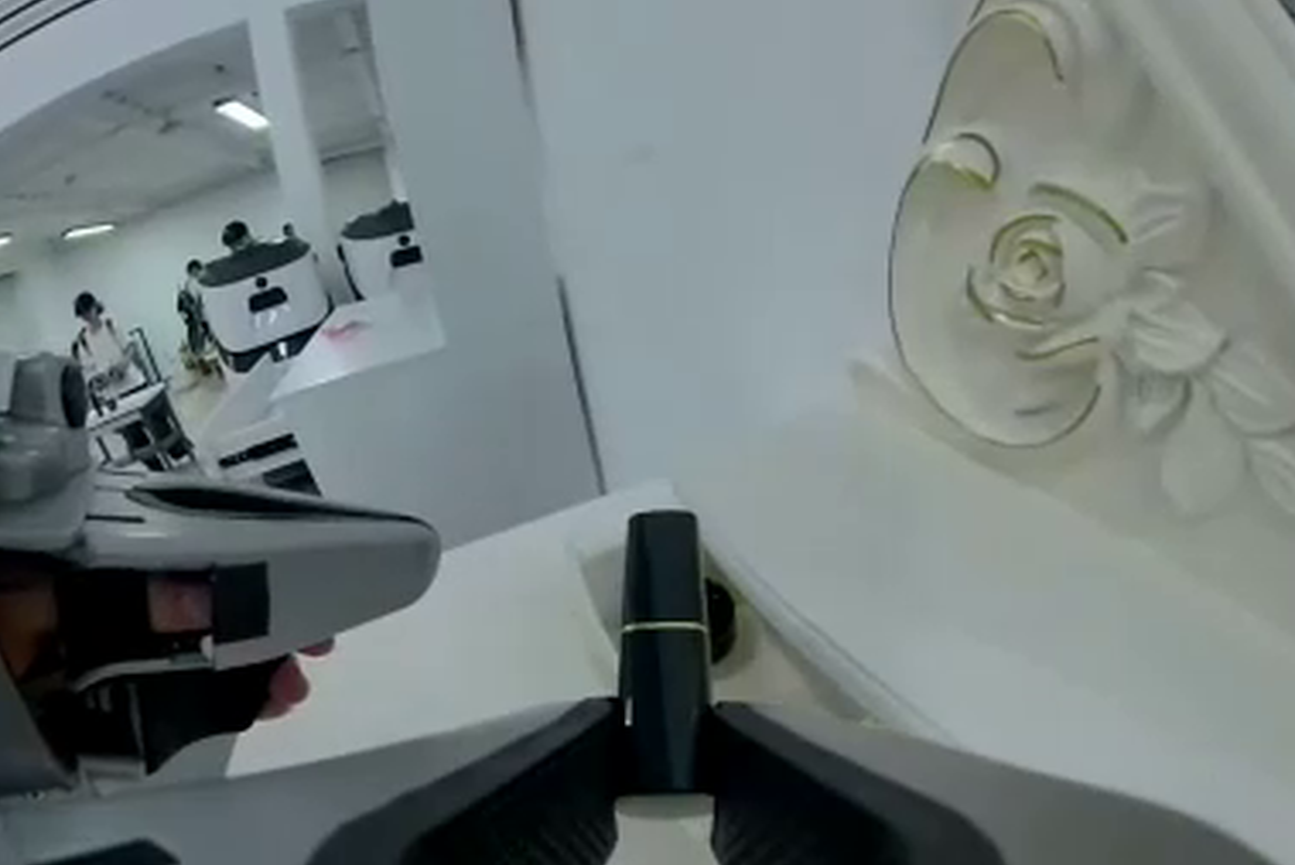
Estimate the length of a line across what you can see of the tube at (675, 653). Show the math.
True size ≈ 2.1 cm
Edges: (620, 653), (709, 653)
Apparent size = 709 - 620 = 89 px
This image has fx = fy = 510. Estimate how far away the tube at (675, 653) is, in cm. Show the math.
Depth = focal length · true size / apparent size = 510 · 2.1 / 89 = 12.0 cm
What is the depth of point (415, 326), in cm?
108.0
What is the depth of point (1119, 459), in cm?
16.2
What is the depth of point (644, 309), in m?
0.645
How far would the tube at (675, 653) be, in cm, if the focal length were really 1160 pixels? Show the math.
Depth = focal length · true size / apparent size = 1160 · 2.1 / 89 = 27.4 cm
